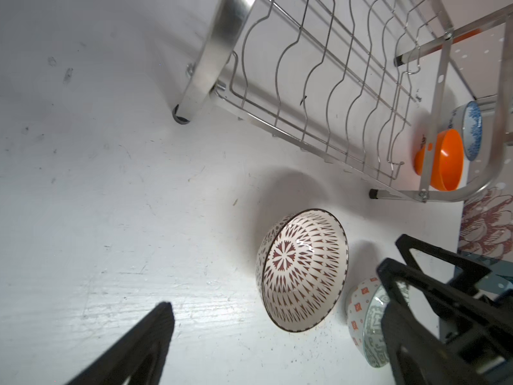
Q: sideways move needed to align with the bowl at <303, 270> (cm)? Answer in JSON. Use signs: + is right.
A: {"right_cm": 3.5}
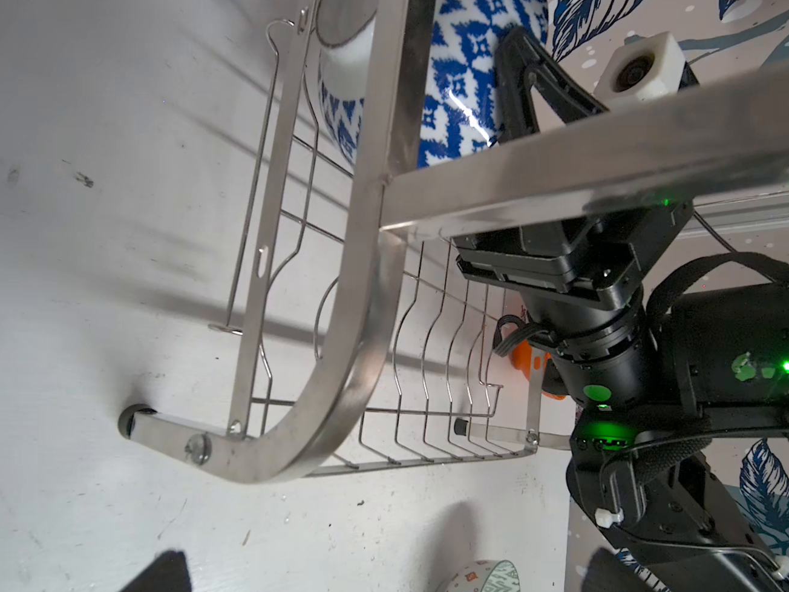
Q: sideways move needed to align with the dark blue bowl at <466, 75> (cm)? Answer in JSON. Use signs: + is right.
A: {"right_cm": 3.4}
